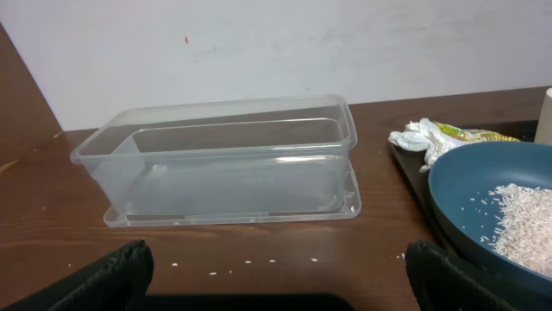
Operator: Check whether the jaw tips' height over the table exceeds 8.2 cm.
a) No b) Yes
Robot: b
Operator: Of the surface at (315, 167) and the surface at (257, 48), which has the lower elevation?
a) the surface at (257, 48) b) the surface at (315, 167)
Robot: b
